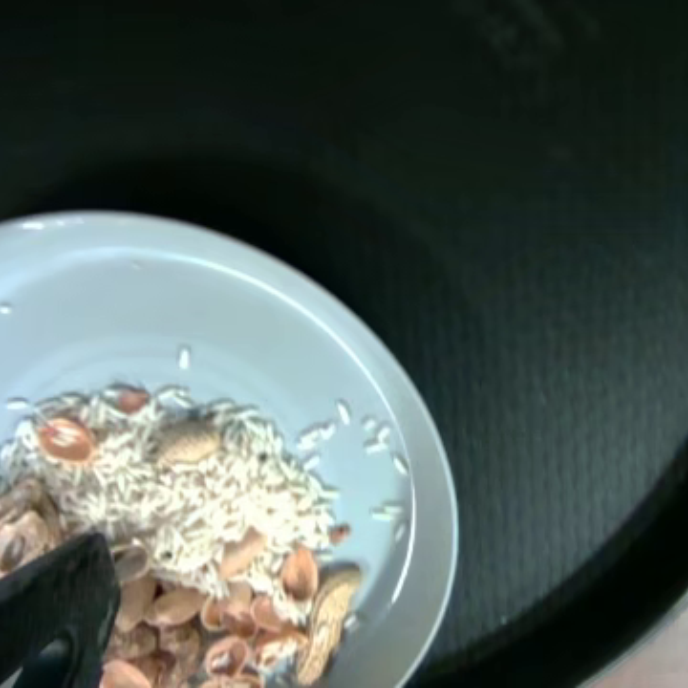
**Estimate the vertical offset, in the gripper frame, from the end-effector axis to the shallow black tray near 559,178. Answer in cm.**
You'd move 3.7 cm up.

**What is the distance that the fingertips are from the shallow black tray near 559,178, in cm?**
Distance is 11.9 cm.

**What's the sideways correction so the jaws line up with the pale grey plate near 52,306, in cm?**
10.6 cm left or so.

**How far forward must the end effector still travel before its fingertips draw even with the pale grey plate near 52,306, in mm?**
Around 93 mm to go.

